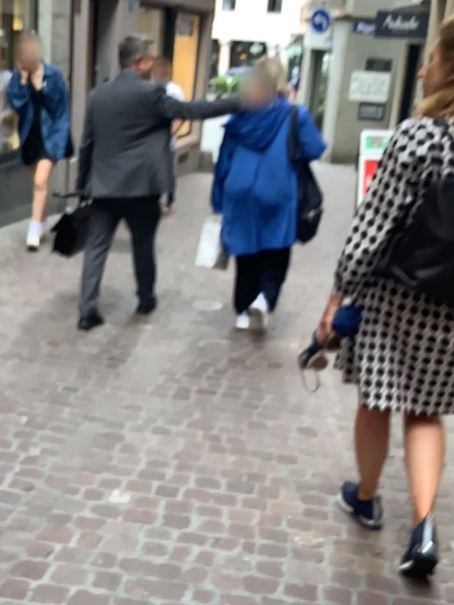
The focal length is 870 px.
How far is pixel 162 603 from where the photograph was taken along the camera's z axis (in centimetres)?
241

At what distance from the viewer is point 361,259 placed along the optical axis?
254 centimetres

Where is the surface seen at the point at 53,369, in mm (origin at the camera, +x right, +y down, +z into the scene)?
(-875, 336, 4345)

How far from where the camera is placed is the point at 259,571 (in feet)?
8.72

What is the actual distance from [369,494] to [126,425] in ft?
3.87

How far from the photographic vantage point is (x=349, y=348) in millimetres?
2654

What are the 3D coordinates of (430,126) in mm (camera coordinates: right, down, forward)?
(560, -487, 2479)

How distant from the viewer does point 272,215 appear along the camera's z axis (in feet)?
16.3

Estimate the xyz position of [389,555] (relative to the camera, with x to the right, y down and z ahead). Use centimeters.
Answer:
(53, 83, 288)

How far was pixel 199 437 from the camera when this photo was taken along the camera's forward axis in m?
3.65

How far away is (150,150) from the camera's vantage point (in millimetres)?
4982

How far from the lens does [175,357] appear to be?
4754mm

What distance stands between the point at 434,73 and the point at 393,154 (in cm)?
25

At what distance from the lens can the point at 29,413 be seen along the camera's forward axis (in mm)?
3711
